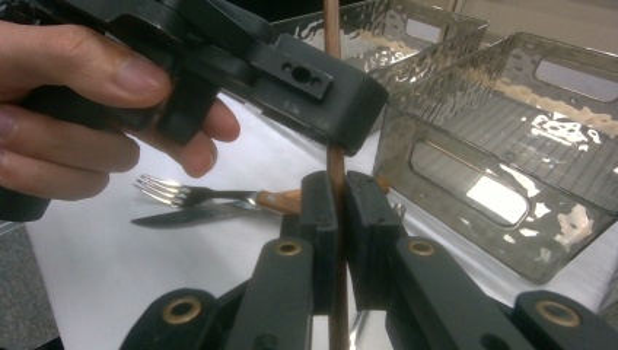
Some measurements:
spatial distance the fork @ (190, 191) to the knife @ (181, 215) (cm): 2.4
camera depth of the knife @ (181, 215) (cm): 24.6
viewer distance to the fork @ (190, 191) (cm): 26.3
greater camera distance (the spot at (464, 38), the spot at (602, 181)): spot at (464, 38)
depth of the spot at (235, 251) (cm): 22.6
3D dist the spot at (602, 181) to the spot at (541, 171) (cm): 5.3
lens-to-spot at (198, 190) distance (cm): 26.3
